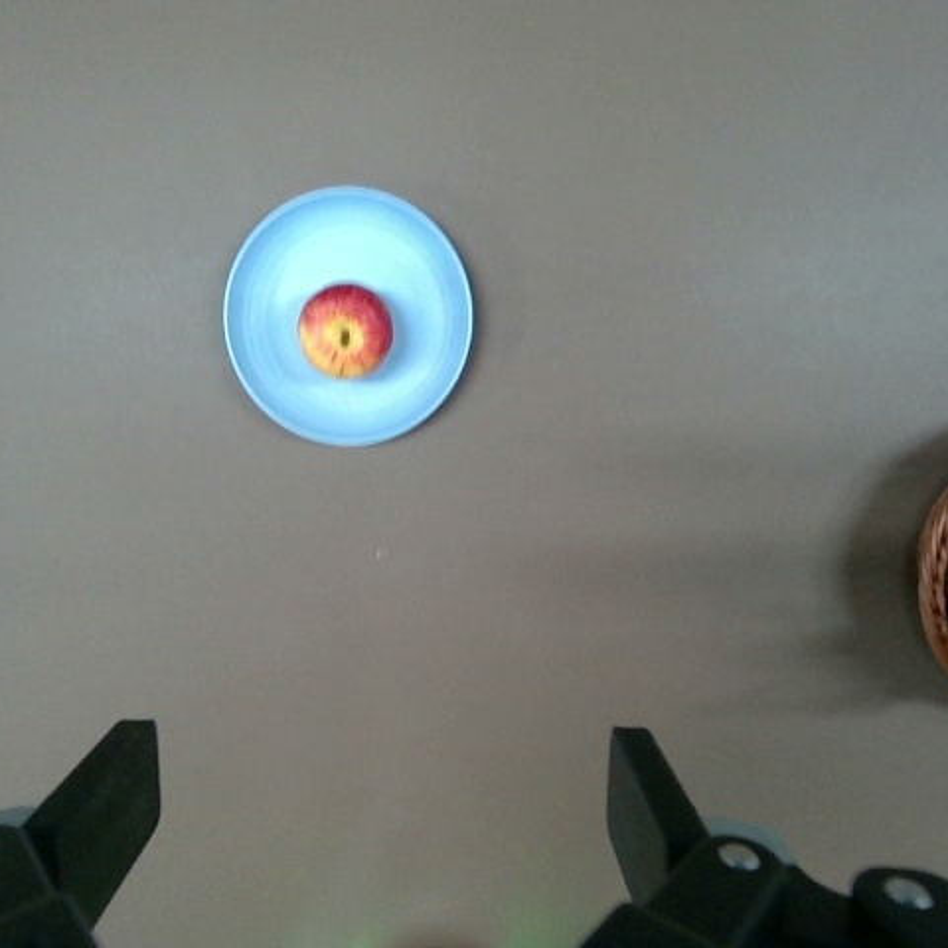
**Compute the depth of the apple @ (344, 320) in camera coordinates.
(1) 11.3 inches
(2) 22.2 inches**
2

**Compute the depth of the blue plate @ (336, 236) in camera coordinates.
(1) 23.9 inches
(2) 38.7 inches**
1

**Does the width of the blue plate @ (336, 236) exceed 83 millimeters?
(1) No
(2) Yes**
2

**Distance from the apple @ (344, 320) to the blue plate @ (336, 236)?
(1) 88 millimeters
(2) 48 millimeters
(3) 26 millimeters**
1

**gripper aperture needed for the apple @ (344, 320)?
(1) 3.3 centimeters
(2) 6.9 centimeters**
2

